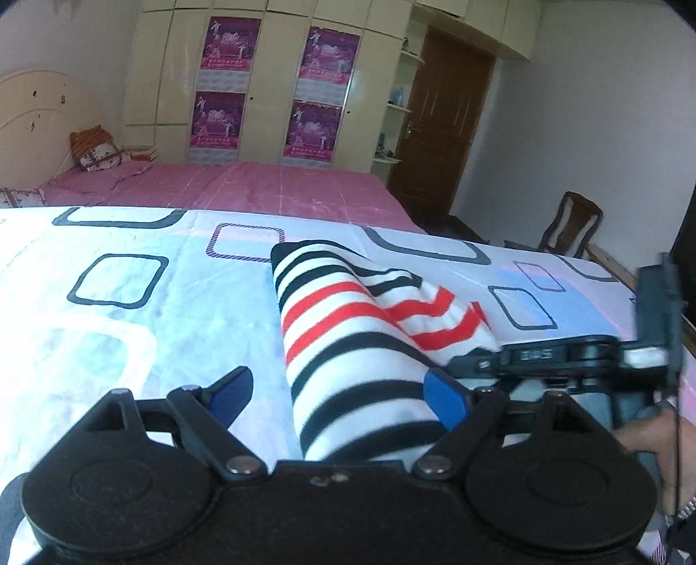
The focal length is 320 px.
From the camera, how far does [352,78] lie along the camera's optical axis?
2080mm

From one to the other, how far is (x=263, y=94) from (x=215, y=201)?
1397 millimetres

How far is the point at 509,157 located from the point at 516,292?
9.133 feet

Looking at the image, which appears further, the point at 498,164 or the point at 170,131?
the point at 498,164

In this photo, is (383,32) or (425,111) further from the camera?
(425,111)

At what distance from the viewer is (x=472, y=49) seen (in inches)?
93.78

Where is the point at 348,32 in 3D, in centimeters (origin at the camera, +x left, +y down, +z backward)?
(-6.2, -196.1, -184.0)

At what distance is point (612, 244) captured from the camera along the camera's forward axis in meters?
1.583

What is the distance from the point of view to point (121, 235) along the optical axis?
0.395 metres

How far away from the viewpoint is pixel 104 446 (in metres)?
0.054

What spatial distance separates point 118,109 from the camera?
1.664 metres

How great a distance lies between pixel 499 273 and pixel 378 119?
2235 mm

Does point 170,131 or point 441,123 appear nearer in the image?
point 170,131

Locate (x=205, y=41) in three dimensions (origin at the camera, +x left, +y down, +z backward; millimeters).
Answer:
(982, -1833, -1657)

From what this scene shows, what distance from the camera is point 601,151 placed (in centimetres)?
158.4

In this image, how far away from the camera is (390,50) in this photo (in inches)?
77.99

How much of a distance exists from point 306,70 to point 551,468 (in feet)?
8.478

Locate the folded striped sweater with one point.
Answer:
[348, 330]

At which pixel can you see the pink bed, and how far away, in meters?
(261, 191), 1.335 meters

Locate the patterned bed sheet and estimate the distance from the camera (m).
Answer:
(131, 313), 0.273 m
